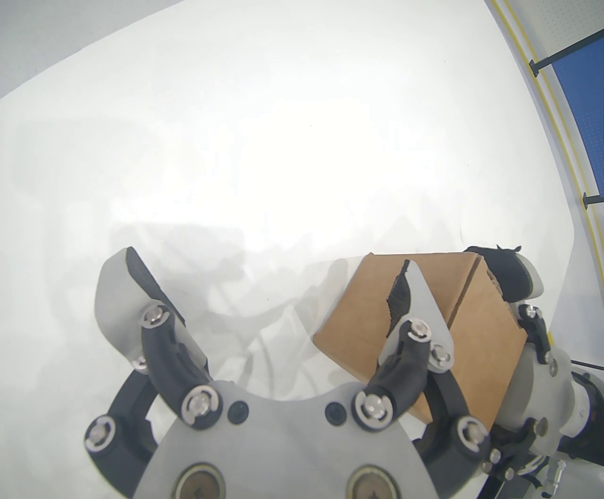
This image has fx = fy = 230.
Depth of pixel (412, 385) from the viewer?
2.6 inches from the camera.
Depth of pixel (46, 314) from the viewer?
4.2 inches from the camera.
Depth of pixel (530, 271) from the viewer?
5.1 inches from the camera.
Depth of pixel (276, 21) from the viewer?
5.8 inches from the camera.
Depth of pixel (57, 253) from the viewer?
4.3 inches from the camera.
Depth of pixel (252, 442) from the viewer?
2.1 inches from the camera.
